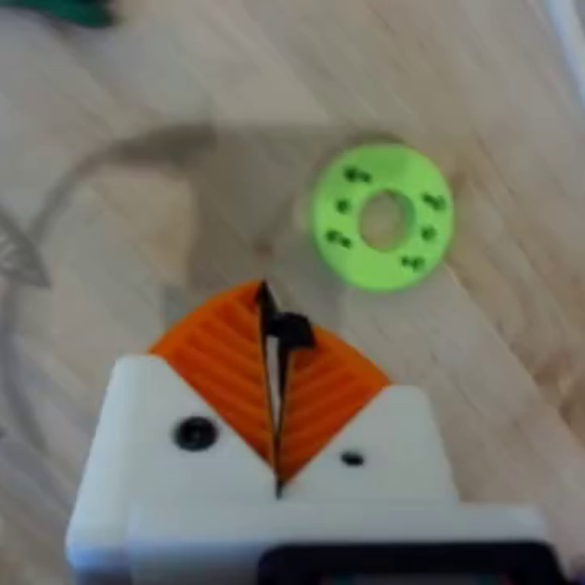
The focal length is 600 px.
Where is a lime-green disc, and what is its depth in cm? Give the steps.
Location: (372, 169)
Edge pixels: (382, 145), (382, 290)
Span in pixels = 290 - 145 = 145 px
Physical span: about 8.7 cm
Distance from the camera = focal length * physical span / span in pixels = 600 * 8.7 / 145 = 36.0 cm
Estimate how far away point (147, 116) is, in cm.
34.4
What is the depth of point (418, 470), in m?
0.14
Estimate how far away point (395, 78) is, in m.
0.36
